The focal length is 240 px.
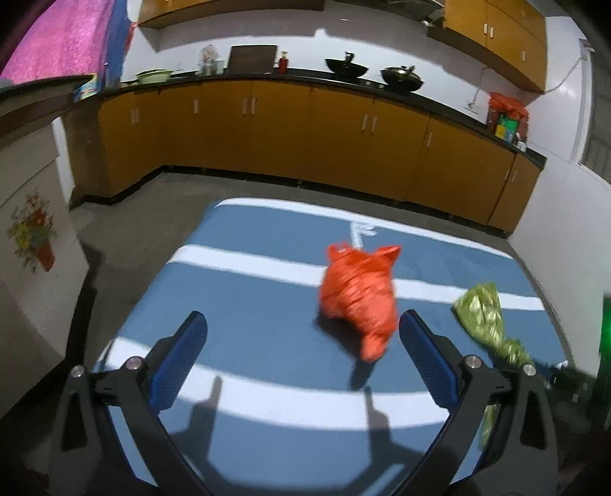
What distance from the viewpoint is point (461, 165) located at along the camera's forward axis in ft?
4.136

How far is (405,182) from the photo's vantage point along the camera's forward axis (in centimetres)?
142.3

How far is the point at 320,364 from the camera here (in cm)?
16.1

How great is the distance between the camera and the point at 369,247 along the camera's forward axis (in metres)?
0.288

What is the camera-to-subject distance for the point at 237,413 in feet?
0.402

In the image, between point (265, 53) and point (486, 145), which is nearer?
point (486, 145)

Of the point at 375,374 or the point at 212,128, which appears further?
the point at 212,128

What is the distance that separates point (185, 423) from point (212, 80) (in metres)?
1.667

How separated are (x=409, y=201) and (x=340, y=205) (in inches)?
20.14

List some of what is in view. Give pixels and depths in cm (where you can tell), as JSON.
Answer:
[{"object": "white wall", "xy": [565, 229]}, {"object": "green bag", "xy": [485, 317], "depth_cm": 18.0}, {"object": "tied orange plastic trash bag", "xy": [359, 298], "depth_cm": 15.7}]

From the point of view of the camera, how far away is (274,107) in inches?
48.62

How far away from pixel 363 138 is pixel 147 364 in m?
1.485

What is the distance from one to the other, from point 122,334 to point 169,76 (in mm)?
2296

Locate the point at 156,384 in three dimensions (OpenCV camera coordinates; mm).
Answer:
(-48, 43, 55)

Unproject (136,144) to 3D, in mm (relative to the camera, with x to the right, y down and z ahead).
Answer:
(-1143, -716, 1168)

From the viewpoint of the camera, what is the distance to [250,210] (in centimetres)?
32.5

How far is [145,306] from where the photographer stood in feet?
0.571

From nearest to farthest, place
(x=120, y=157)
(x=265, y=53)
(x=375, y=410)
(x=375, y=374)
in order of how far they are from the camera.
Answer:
1. (x=375, y=410)
2. (x=375, y=374)
3. (x=120, y=157)
4. (x=265, y=53)
